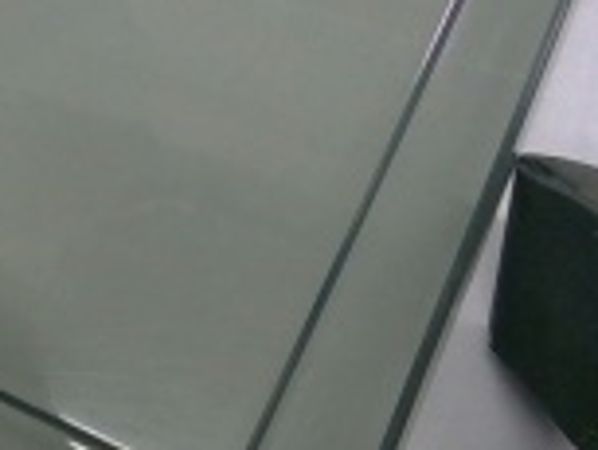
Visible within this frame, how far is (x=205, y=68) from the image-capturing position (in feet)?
0.414

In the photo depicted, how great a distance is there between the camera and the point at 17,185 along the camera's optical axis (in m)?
0.121

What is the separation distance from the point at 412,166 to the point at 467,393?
0.030 metres

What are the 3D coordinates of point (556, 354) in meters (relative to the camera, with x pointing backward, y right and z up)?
(-0.092, 0.025, -0.013)

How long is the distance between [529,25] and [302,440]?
0.064m

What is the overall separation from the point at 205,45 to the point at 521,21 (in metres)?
0.044

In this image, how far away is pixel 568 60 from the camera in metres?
0.122

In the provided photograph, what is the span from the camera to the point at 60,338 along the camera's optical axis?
11.0 cm

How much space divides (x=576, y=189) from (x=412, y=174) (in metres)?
0.028

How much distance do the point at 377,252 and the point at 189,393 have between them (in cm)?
3.0

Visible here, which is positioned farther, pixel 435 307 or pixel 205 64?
pixel 205 64

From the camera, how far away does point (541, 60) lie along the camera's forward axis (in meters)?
0.122

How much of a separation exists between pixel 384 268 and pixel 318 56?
0.034 m

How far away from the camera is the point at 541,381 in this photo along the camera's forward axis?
9.5 cm

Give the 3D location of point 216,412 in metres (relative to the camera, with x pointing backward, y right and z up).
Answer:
(-0.105, -0.010, -0.023)

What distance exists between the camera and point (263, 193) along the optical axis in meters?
0.117

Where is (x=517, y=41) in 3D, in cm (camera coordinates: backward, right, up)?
(-12.3, 2.9, 2.5)

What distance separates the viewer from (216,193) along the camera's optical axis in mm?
118

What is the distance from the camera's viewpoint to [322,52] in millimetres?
125

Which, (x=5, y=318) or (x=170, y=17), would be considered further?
(x=170, y=17)
